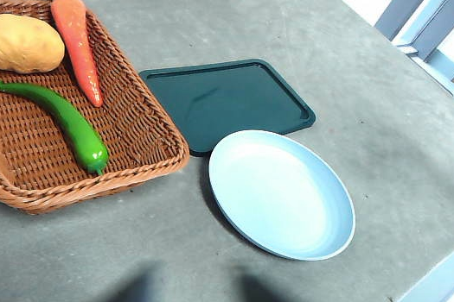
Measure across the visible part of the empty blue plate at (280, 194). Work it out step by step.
Actual size ~ 19.9 cm
Opposite edges: (215, 148), (347, 244)
Size in pixels = sqrt((347 - 215)**2 + (244 - 148)**2) = 163 px
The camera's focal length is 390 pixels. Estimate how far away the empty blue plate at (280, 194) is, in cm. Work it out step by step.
Distance from the camera = focal length * actual size / size in pixels = 390 * 19.9 / 163 = 47.6 cm
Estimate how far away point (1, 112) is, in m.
0.430
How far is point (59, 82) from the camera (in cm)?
48.5
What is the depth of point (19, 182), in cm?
38.0
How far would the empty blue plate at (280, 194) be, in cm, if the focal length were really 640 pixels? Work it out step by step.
Distance from the camera = focal length * actual size / size in pixels = 640 * 19.9 / 163 = 78.1 cm
